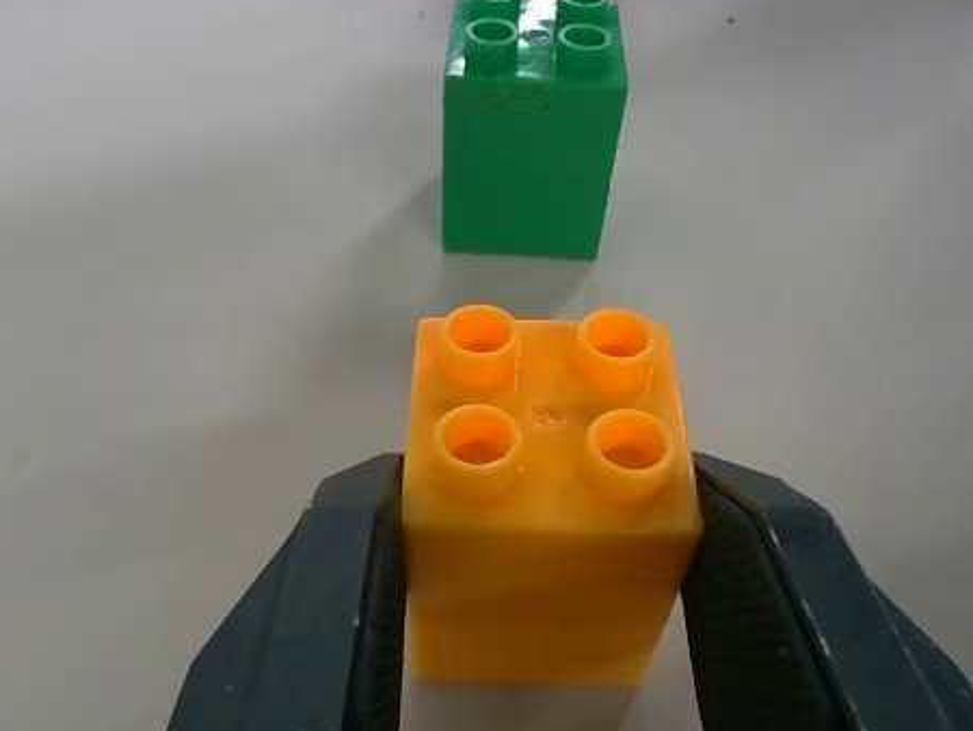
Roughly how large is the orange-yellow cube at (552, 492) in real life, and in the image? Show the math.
Physical span ≈ 4.6 cm
Edge pixels: (547, 688), (558, 320)
Apparent span = √((558 - 547)² + (688 - 320)²) = 368 px
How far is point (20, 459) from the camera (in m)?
0.14
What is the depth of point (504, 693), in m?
0.11
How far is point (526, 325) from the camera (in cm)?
10.6
